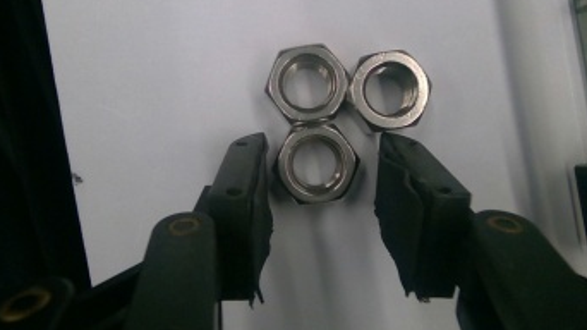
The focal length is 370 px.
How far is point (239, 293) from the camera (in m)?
0.071
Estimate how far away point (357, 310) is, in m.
0.111
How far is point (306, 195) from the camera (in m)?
0.106
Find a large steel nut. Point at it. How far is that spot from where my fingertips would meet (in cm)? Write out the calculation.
Where the fingertips would meet: at (320, 160), depth ≈ 11.2 cm
Large steel nut: at (393, 64), depth ≈ 10.3 cm
Forward = object depth − fingertip depth = 10.3 − 11.2 = -0.9 cm
Right of the fingertips ≈ 1.9 cm
Down from the fingertips ≈ -2.7 cm
Distance = √(forward² + right² + down²) = √((-0.9)² + 1.9² + (-2.7)²) = 3.4 cm
